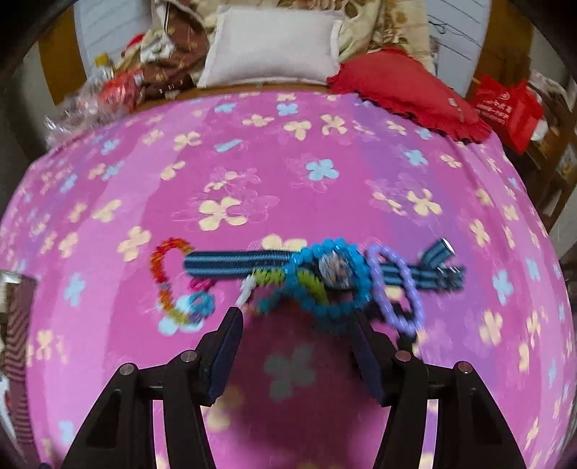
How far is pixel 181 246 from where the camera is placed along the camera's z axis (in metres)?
0.182

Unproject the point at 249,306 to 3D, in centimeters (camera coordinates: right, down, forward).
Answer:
(-3.0, 3.8, 15.9)

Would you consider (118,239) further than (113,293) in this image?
Yes

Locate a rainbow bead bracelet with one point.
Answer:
(170, 281)

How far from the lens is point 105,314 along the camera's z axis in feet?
0.480

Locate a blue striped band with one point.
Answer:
[238, 262]

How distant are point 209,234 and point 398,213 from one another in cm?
18.6

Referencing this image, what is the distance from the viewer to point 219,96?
0.359 meters

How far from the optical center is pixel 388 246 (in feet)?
0.615

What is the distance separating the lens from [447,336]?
5.75 inches

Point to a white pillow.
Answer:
(271, 43)

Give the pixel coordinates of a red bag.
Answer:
[505,108]

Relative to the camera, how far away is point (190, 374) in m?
0.066

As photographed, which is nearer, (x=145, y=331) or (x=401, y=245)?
(x=145, y=331)

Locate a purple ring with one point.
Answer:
(397, 289)

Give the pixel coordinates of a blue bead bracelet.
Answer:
[335, 289]

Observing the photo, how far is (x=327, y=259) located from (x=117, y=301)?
7.48 inches

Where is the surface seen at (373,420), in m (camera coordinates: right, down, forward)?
(0.059, 0.117, 0.118)

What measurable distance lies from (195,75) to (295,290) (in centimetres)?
71.0

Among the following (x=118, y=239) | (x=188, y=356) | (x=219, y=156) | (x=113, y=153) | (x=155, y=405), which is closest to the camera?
(x=188, y=356)

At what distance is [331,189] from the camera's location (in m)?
0.220

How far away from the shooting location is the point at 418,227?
0.200m

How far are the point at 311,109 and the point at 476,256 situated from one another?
1.064 feet
